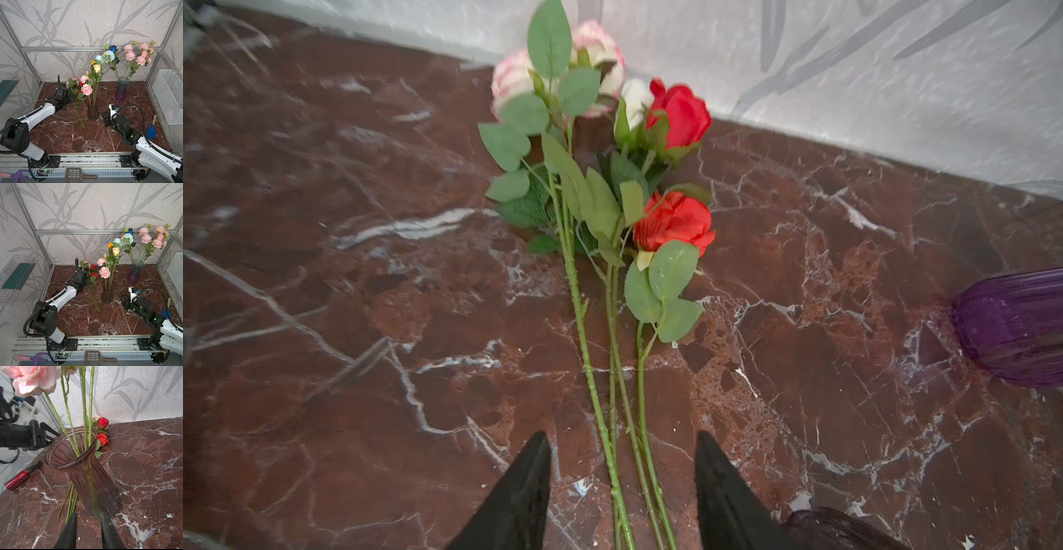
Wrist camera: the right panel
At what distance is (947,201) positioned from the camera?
41.2 centimetres

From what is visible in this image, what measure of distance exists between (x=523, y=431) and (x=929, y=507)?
34.8cm

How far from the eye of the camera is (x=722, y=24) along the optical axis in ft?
1.049

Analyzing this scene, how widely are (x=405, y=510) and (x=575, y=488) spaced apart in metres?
0.107

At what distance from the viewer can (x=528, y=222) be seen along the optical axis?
25.8 centimetres

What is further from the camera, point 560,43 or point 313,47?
point 313,47

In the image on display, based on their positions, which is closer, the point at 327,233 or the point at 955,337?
the point at 327,233

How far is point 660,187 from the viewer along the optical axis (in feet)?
1.052

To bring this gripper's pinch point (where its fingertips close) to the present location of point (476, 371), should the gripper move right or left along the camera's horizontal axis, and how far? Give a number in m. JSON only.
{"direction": "left", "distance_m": 0.107}

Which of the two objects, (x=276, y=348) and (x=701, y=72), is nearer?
(x=276, y=348)

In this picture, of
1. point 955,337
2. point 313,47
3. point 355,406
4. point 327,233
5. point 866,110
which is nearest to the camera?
point 355,406

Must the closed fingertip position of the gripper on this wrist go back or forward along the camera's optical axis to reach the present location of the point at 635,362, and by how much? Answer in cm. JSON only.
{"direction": "forward", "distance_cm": 16.1}

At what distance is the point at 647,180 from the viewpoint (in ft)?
0.875

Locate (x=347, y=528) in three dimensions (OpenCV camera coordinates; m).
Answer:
(-0.166, 0.144, 0.186)

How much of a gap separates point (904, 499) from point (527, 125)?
44.5 cm

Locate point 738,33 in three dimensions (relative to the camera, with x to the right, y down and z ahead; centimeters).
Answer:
(12.5, -23.9, 32.8)

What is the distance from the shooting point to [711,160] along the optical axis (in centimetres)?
34.9

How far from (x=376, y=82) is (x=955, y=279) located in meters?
0.660

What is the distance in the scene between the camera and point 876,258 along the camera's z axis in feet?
1.149

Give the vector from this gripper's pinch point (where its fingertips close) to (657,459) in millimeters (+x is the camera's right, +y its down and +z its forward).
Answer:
(29, 80, 140)

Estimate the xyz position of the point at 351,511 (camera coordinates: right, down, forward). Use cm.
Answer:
(-16.6, 13.6, 18.9)

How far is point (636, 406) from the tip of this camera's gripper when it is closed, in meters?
0.157

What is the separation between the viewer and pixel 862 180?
1.283 ft

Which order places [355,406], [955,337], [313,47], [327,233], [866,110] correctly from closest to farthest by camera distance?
1. [355,406]
2. [327,233]
3. [313,47]
4. [955,337]
5. [866,110]

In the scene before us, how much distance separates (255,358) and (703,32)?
0.459 metres

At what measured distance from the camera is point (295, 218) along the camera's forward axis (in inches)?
9.43

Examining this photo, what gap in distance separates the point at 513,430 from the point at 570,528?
0.236ft
